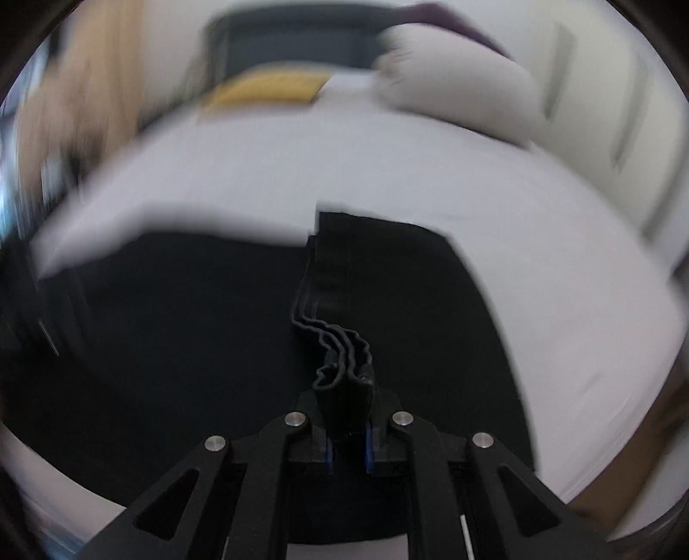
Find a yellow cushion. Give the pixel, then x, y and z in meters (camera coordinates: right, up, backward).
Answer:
(267, 91), at (-0.275, 0.716, -0.693)

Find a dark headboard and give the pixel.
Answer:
(293, 48)

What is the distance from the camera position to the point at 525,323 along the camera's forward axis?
0.225m

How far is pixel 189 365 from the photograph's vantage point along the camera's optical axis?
15.2 cm

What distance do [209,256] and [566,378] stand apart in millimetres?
359

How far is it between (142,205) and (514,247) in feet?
1.817

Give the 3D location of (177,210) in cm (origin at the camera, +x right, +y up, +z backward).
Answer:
(-22.9, 11.6, -29.4)

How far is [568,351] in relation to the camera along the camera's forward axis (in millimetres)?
202

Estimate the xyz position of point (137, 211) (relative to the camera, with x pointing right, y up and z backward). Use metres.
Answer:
(-0.315, 0.128, -0.294)

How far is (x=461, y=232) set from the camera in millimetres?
319

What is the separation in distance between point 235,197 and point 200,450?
324mm

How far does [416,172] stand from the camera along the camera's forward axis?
0.430 metres

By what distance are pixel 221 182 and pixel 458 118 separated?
83.8 centimetres

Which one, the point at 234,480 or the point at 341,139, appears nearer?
the point at 234,480

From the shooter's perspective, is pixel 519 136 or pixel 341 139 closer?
pixel 341 139

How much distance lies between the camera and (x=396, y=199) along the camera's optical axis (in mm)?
356

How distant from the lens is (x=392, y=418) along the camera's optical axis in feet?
0.277

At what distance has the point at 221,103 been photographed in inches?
27.17

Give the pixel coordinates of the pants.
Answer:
(172, 310)

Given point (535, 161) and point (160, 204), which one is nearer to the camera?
point (160, 204)
